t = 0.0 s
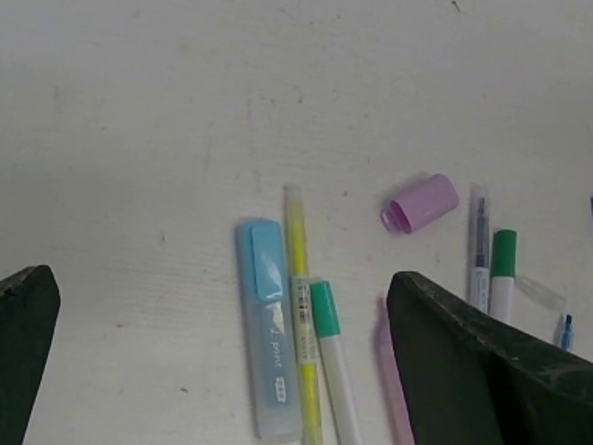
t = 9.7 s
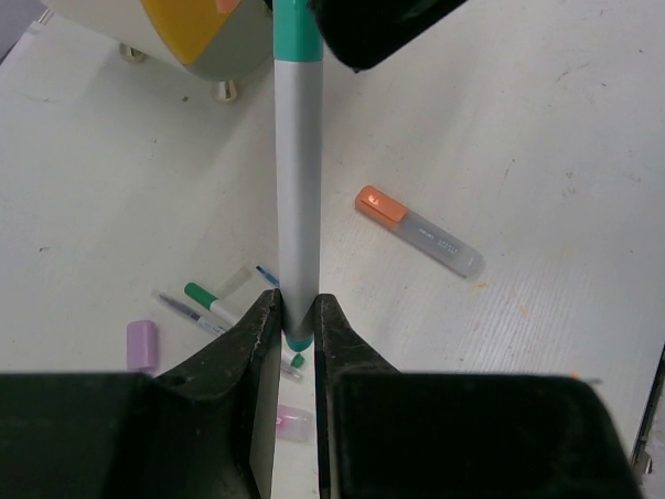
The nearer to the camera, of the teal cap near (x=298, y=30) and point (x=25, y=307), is the teal cap near (x=298, y=30).
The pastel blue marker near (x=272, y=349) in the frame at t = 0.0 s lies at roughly 0.325 metres from the camera.
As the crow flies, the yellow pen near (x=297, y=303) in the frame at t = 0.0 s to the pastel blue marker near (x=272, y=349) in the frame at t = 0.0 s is 0.030 metres.
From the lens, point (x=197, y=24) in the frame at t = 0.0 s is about 0.362 metres away.
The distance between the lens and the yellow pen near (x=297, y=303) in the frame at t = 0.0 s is 0.339 metres.
